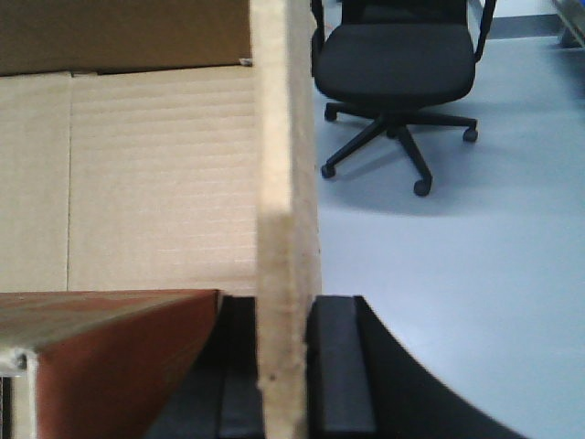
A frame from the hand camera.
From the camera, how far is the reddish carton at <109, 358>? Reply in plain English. The range from the camera to the reddish carton at <109, 358> is 0.4 feet.
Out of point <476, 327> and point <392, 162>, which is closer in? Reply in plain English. In the depth comparison of point <476, 327> and point <392, 162>, the closer one is point <476, 327>.
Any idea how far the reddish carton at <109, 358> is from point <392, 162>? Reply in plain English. The estimated distance from point <392, 162> to the reddish carton at <109, 358> is 5.1 feet.
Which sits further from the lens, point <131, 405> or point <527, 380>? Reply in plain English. In terms of distance to the camera, between point <527, 380> and point <131, 405> the larger belongs to point <527, 380>.
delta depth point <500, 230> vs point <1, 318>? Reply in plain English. Along the viewing axis, point <500, 230> lies beyond point <1, 318> by 4.3 feet.
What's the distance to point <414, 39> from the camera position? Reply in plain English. Point <414, 39> appears at a camera distance of 4.6 feet.
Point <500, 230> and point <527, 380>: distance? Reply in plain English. Measured in 3D, the distance from point <500, 230> to point <527, 380> is 1.5 feet.
